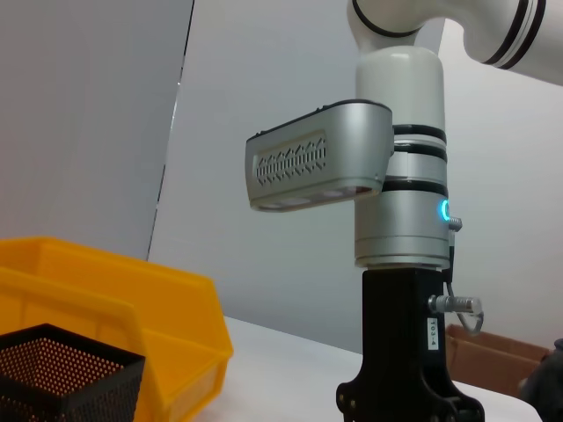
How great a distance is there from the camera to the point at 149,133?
81.1 centimetres

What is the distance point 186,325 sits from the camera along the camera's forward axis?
491mm

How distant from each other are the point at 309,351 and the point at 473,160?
2.380 metres

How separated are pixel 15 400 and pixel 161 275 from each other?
25.2 centimetres

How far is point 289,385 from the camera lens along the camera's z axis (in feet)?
1.972

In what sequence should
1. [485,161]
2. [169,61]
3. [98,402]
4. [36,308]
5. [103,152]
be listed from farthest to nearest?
[485,161] > [169,61] > [103,152] > [36,308] > [98,402]

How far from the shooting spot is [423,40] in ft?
2.811

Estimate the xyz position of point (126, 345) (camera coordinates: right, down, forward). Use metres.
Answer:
(-0.101, 0.090, 0.366)

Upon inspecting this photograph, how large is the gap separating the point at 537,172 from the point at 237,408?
2745 mm

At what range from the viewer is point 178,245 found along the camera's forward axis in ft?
2.904

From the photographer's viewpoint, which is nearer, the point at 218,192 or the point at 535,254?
the point at 218,192

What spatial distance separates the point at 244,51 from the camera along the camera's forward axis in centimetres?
86.6

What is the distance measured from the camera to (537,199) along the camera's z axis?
2.854 metres

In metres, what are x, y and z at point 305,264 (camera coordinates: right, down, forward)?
(0.049, 0.083, 0.879)

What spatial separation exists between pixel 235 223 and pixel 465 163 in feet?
7.426

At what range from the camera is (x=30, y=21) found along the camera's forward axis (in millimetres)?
543

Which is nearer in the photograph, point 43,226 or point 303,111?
point 43,226

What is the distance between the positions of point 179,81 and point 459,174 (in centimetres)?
229.1

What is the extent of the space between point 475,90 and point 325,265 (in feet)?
7.481

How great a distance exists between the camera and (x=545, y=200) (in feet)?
9.363

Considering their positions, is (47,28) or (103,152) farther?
(103,152)

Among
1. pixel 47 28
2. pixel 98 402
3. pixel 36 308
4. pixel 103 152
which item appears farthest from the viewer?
pixel 103 152

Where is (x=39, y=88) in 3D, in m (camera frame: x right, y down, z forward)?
(-0.250, -0.133, 0.573)
